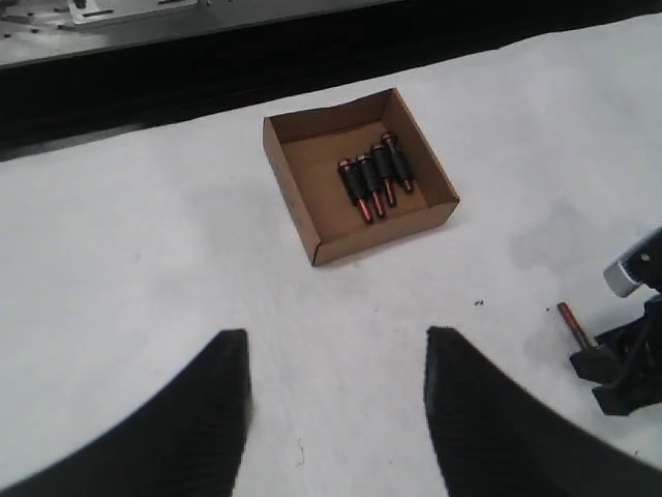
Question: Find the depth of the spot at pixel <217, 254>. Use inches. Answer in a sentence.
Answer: The range from the camera to the spot at pixel <217, 254> is 19.1 inches.

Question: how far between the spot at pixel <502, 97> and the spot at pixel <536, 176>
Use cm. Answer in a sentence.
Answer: The straight-line distance between the spot at pixel <502, 97> and the spot at pixel <536, 176> is 11.3 centimeters.

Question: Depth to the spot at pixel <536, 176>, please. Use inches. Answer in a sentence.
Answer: The distance between the lens and the spot at pixel <536, 176> is 22.8 inches.

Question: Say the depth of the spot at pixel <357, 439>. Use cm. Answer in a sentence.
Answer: The spot at pixel <357, 439> has a depth from the camera of 42.9 centimeters.

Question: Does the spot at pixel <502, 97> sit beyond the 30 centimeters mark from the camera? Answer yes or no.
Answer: Yes

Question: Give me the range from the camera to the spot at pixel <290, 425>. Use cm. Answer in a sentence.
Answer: The spot at pixel <290, 425> is at a depth of 42.7 centimeters.

